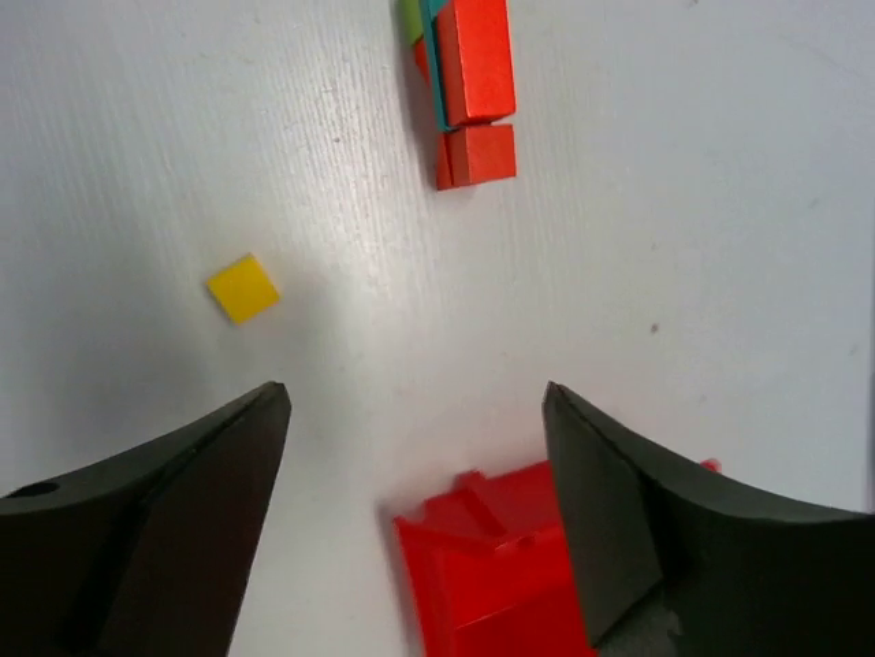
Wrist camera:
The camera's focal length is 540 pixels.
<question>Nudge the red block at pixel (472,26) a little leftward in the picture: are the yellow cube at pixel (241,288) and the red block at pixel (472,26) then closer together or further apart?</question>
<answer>closer together</answer>
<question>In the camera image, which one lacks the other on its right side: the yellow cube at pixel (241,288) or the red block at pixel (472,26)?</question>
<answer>the red block</answer>
